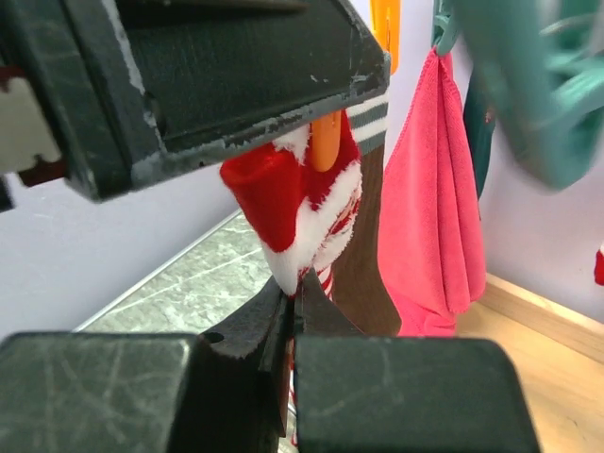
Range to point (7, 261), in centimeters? about 49.1 centimeters
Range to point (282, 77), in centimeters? about 8.0 centimeters
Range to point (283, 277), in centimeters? about 10.8 centimeters
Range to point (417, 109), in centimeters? about 30.5 centimeters
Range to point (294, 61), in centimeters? about 8.2 centimeters
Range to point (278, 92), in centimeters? about 8.0 centimeters
